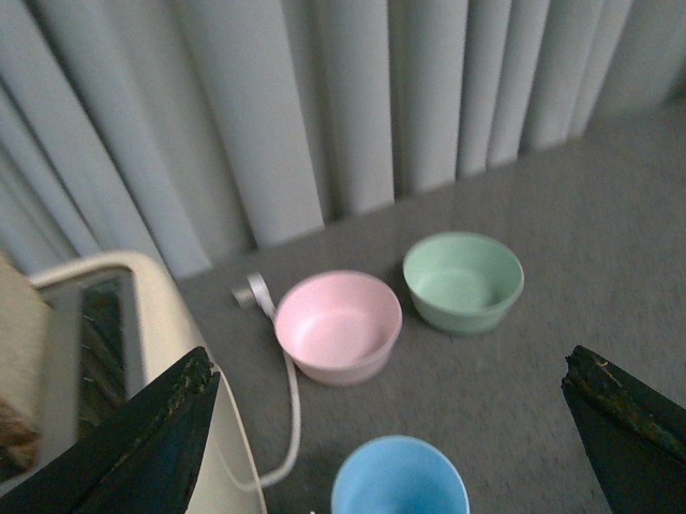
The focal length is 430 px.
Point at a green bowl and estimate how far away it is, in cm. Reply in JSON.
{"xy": [463, 275], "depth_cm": 48.6}
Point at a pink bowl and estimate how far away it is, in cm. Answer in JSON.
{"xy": [339, 320], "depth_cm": 45.0}
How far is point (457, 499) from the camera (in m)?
0.250
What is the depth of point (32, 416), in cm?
21.2
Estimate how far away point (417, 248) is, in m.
0.468
